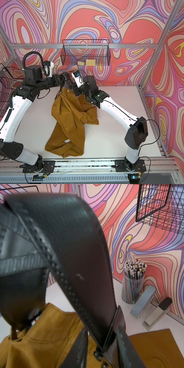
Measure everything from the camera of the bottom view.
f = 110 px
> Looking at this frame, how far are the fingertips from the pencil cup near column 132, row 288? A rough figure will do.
0.38 m, roughly.
